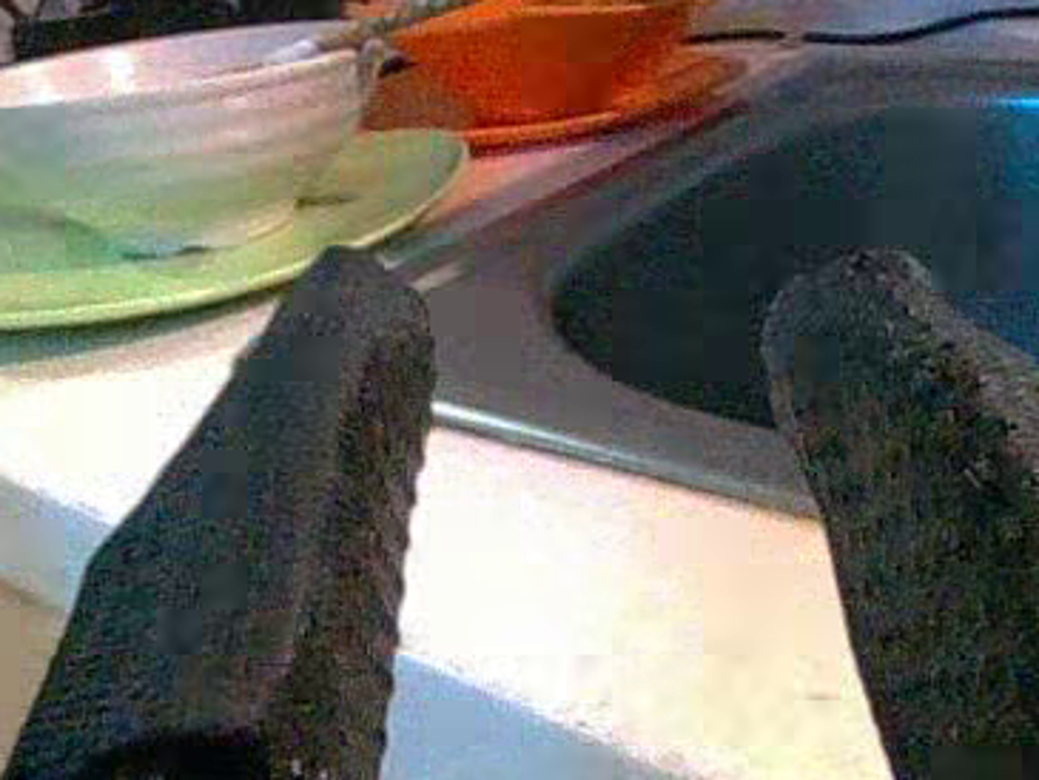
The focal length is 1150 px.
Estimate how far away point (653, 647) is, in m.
0.195
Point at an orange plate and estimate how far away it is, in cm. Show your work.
Position in the image: (687, 75)
Edge pixels: (486, 150), (735, 60)
Apparent span = √((735 − 486)² + (150 − 60)²) = 265 px
Real span ≈ 13.4 cm
Depth = focal length × real span / apparent span = 1150 × 13.4 / 265 = 58.2 cm
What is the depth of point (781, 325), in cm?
10.8
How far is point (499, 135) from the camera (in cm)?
53.4
